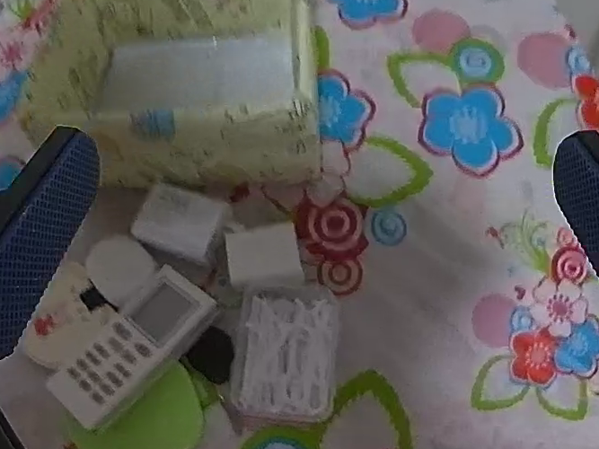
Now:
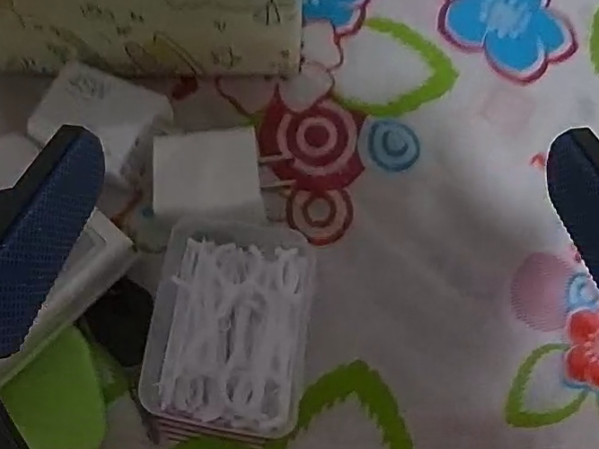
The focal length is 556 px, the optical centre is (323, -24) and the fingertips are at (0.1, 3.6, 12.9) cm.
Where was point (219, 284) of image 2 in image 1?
[276, 325]
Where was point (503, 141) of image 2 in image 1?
[465, 219]
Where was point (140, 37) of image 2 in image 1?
[209, 164]
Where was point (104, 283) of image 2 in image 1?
[198, 331]
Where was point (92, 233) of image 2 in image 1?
[187, 297]
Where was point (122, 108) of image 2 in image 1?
[200, 213]
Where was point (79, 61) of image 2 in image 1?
[163, 181]
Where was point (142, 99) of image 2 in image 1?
[212, 205]
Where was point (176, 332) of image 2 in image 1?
[250, 357]
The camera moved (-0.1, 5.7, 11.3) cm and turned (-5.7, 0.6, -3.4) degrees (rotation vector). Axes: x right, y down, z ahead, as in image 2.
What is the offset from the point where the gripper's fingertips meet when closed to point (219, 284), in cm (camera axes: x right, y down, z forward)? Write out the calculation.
Match in image 1: (276, 325)
Lens distortion: large, but it mostly cancels out here
Without the rotation = (276, 325) rotated by (5.7, -0.6, 3.4) degrees = (255, 249)
Disparity in x = 255 - 219 = 36 px
Pixels from centre = 255 - 323 = -68 px
Depth = (focal length * move right - pixels from centre * move ahead) / disparity = (556 * (-0.1) - (-68) * 11.3) / 36 = (-55.6 - (-768.4)) / 36 = 712.8 / 36 = 19.8 cm
Right of the camera ~ -4.2 cm
Down from the camera ~ 12.5 cm
From the fingertips = (right, down, depth) - fingertips = (-4.2, 12.5, 19.8) - (0.1, 3.6, 12.9) = (-4.3, 8.9, 6.9) cm
Between the fingers? no
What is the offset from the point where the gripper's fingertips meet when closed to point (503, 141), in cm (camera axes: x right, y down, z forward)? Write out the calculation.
Match in image 1: (465, 219)
Lens distortion: too large to triangulate
Estimated depth ~ 24.7 cm
Right of the camera ~ 8.6 cm
Down from the camera ~ 7.9 cm
From the fingertips = (right, down, depth) - fingertips = (8.6, 7.9, 24.7) - (0.1, 3.6, 12.9) = (8.5, 4.3, 11.8) cm
Between the fingers? no
